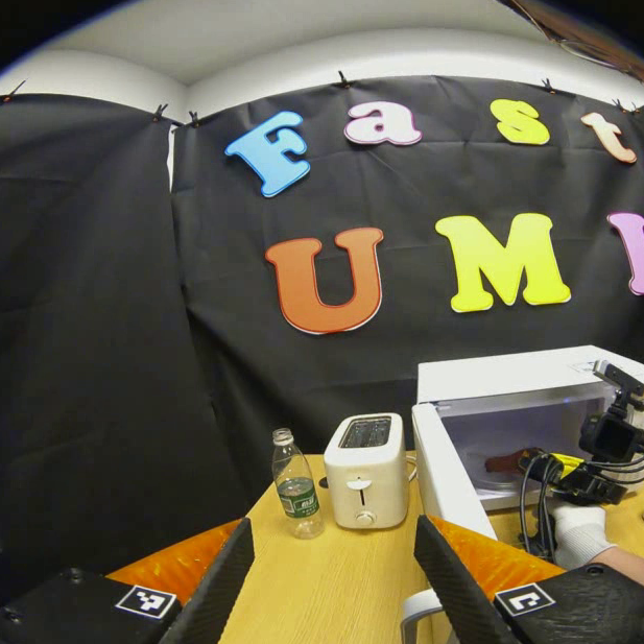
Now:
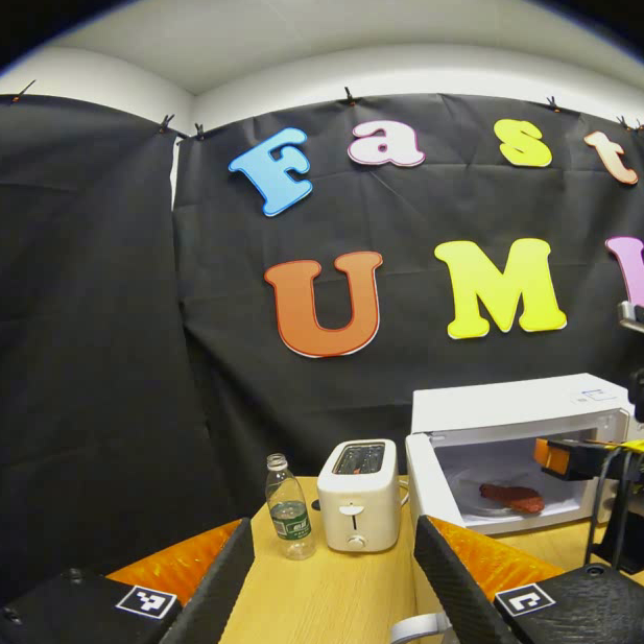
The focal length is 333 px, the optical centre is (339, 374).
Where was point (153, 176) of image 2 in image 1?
[150, 163]
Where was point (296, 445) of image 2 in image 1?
[302, 422]
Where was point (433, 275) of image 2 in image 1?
[435, 249]
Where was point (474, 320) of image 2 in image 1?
[477, 294]
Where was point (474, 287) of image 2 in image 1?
[476, 261]
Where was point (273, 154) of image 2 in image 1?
[270, 137]
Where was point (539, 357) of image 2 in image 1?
[544, 330]
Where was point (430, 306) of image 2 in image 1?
[433, 280]
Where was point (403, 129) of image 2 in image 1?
[399, 110]
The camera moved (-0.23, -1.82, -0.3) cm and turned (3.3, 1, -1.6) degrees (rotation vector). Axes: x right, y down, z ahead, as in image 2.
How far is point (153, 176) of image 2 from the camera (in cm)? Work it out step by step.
Same point in image 1: (150, 163)
Lens distortion: too large to triangulate
Depth ≈ 67.9 cm
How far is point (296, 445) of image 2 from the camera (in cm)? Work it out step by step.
Same point in image 1: (302, 422)
Lens distortion: too large to triangulate
Depth ≈ 86.3 cm
